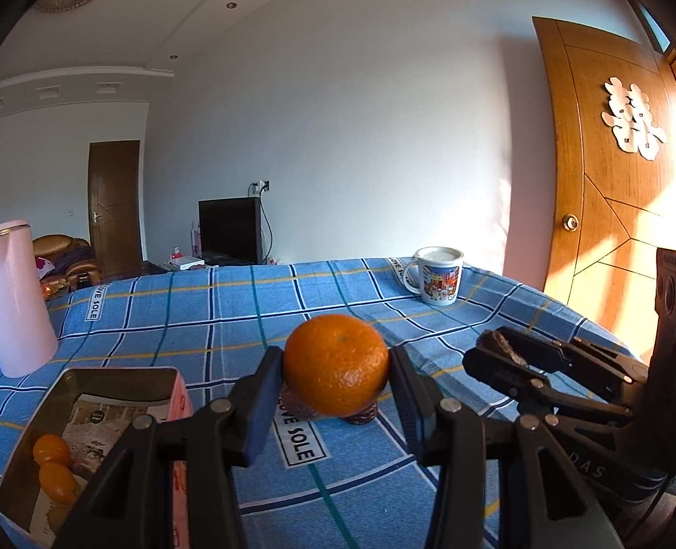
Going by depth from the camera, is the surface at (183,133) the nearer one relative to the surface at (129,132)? Yes
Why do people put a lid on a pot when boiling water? A lid traps heat, so the water boils faster.
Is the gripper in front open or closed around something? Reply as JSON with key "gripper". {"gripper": "closed around something"}
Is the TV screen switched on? No, it's dark.
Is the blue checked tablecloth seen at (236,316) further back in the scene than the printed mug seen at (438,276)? No
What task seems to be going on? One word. Sorting
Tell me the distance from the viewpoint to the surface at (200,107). Roughly 2.1 m
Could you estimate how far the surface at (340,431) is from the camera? Roughly 0.2 m
